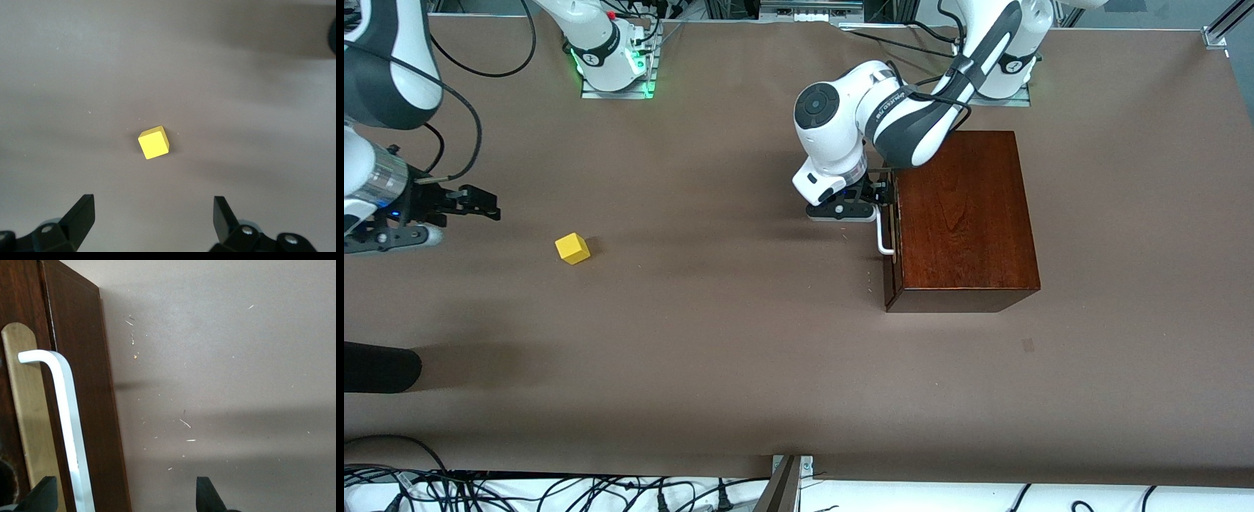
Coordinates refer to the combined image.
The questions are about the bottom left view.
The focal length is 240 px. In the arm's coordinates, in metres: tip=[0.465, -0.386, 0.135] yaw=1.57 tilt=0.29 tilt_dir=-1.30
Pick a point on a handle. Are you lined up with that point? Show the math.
Handle: at (70, 423)
Where the gripper would land: (166, 426)
Gap right in the image ≈ -0.034 m
Gap up in the image ≈ 0.045 m
Image right, in the arm's axes = (cos(yaw), sin(yaw)) = (cos(1.57), sin(1.57)) = (0.001, 1.000)
Image up, in the arm's axes = (-sin(yaw), cos(yaw)) = (-1.000, 0.001)
Move = gap right × image right + gap up × image up = -0.034 × (0.001, 1.000) + 0.045 × (-1.000, 0.001) = (-0.045, -0.034) m
New position = tip + move = (0.465, -0.386) + (-0.045, -0.034) = (0.420, -0.420) m
Length of the move = √((-0.045)² + (-0.034)²) = 0.056 m
Lined up (within 0.02 m)? 0.056 ≥ 0.02, so no
